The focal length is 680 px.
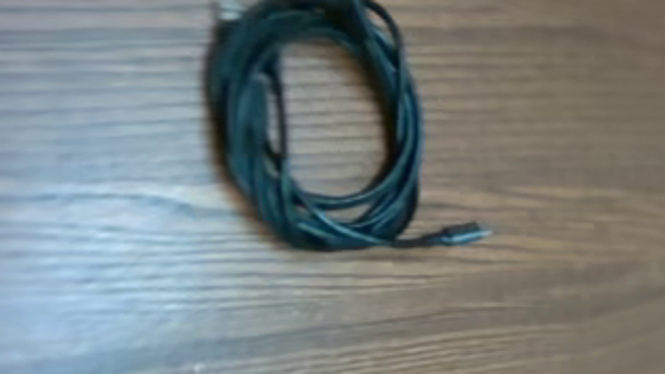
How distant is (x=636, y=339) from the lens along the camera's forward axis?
45.5cm

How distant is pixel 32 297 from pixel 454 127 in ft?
0.782

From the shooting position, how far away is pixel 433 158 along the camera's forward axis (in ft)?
1.316

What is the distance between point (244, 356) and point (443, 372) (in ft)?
0.384

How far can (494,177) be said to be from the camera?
0.420 meters

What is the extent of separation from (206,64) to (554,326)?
26.0cm

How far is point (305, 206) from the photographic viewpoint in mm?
343

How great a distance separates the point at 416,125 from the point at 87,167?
0.538 feet

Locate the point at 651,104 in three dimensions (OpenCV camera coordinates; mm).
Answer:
(248, -67, 506)

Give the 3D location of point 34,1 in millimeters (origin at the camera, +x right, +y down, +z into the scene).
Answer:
(-121, -76, 322)

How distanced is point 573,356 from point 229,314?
0.761 feet

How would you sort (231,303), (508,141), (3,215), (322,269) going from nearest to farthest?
(3,215) < (231,303) < (322,269) < (508,141)

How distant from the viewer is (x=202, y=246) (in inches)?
13.08

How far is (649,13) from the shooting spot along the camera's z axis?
0.522 meters

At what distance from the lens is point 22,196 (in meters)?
0.304

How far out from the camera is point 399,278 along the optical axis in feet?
1.234

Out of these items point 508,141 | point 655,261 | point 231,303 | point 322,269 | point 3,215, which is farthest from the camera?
point 655,261

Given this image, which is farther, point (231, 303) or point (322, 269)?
point (322, 269)

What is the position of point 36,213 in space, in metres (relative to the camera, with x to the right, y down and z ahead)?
(-0.119, 0.012, 0.306)

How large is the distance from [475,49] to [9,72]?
25.2 centimetres

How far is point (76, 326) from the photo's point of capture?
0.993 feet

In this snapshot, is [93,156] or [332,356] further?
[332,356]

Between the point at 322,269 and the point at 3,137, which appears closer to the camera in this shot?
the point at 3,137
